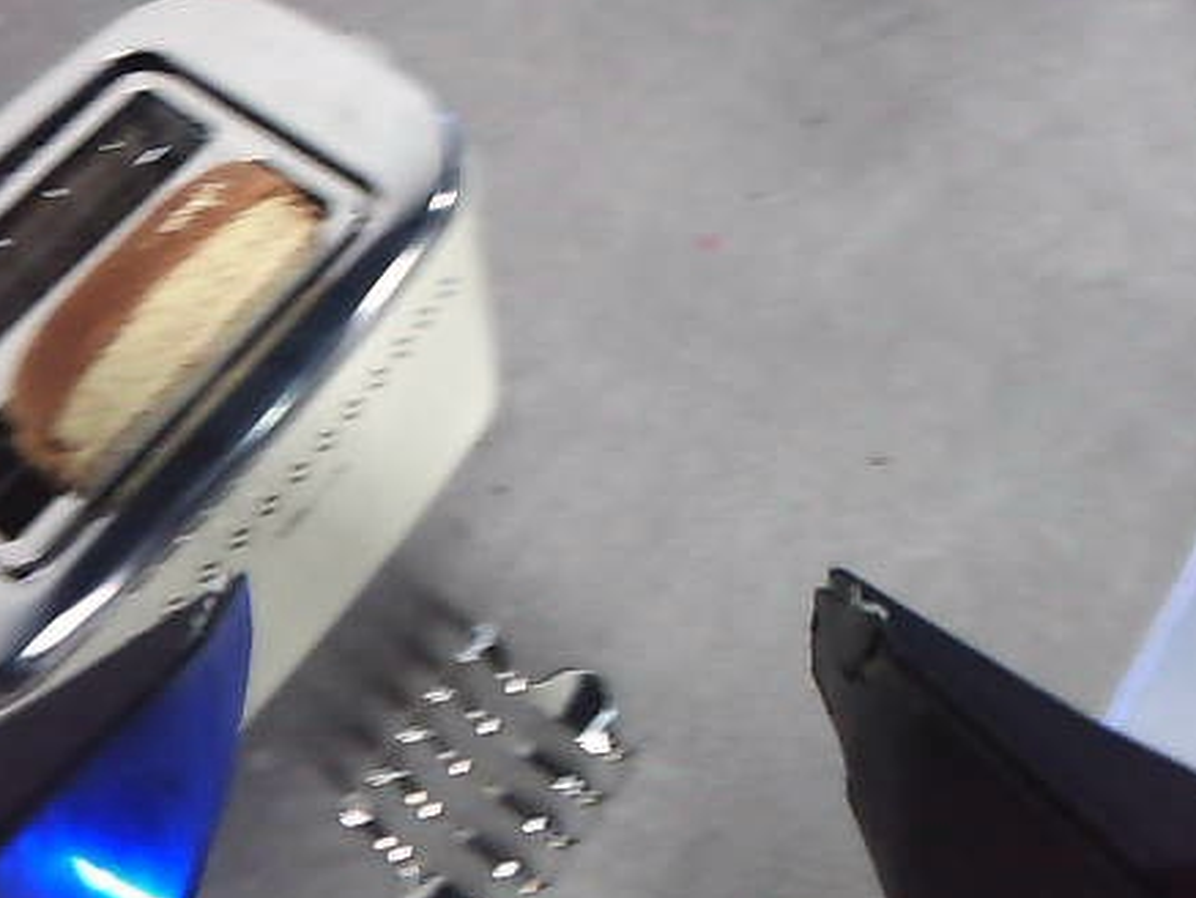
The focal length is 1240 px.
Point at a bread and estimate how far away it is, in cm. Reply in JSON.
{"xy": [160, 310], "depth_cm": 33.3}
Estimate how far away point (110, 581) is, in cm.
34.6
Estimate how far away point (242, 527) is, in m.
0.381
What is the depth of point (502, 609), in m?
0.516
